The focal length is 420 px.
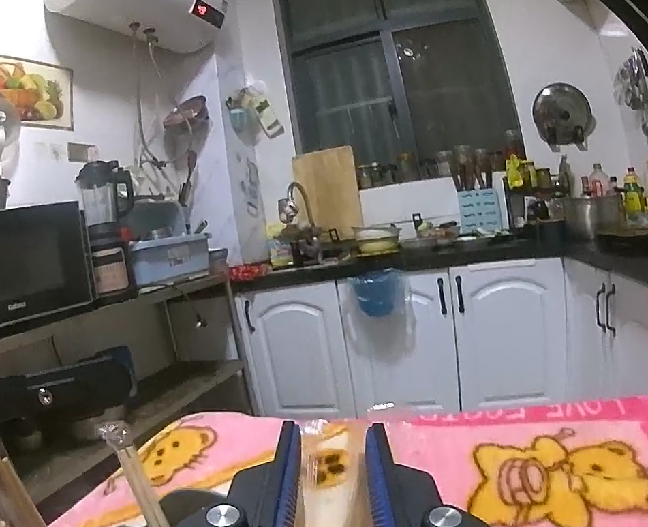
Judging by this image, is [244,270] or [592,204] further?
[244,270]

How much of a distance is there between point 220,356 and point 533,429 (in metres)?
1.448

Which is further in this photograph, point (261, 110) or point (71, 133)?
point (261, 110)

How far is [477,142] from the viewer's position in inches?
75.79

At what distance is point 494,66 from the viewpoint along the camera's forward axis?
73.15 inches

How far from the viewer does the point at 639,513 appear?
0.798 ft

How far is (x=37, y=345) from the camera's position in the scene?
45.05 inches

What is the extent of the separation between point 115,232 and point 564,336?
4.958ft

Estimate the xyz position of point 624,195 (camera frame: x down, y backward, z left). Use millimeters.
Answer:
(-333, -1373, -1208)

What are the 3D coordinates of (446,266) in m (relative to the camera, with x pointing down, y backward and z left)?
(0.005, -1.412, -0.423)

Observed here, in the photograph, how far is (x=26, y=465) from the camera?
80.6 cm

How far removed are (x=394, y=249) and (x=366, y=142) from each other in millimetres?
814

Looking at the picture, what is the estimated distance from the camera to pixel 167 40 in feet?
5.608

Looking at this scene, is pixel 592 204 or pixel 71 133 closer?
pixel 592 204

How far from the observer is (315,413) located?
1.631m

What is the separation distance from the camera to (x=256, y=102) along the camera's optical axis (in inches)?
83.56

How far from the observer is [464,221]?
6.111ft

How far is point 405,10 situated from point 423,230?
4.267 ft

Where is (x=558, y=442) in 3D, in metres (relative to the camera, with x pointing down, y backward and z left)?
(0.203, -0.410, -0.283)

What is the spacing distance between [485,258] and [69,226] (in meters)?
1.266

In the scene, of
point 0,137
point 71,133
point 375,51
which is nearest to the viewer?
point 0,137

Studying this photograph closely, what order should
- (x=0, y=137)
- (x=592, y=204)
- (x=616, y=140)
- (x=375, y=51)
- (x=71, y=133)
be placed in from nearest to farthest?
(x=0, y=137), (x=592, y=204), (x=71, y=133), (x=616, y=140), (x=375, y=51)

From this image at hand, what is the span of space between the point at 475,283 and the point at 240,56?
1.790 m
